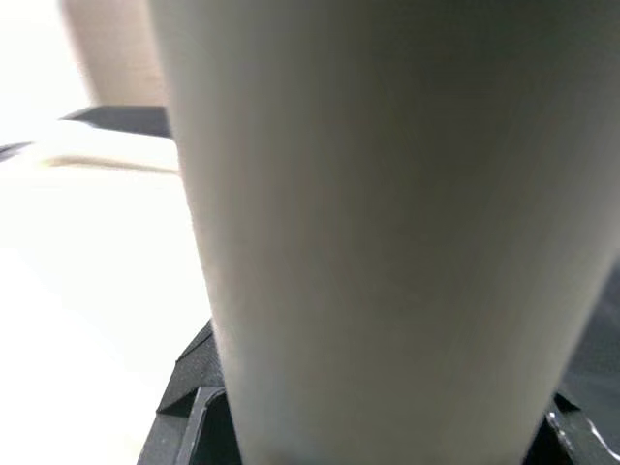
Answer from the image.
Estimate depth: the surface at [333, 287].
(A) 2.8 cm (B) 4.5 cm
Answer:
(B)
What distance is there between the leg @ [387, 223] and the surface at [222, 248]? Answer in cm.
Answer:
2.1 cm
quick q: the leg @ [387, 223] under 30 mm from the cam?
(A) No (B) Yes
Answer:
(A)
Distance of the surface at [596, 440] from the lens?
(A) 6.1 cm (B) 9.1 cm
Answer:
(A)
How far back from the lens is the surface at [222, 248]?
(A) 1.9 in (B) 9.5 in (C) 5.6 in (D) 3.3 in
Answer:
(A)
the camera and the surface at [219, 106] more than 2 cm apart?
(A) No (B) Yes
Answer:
(B)
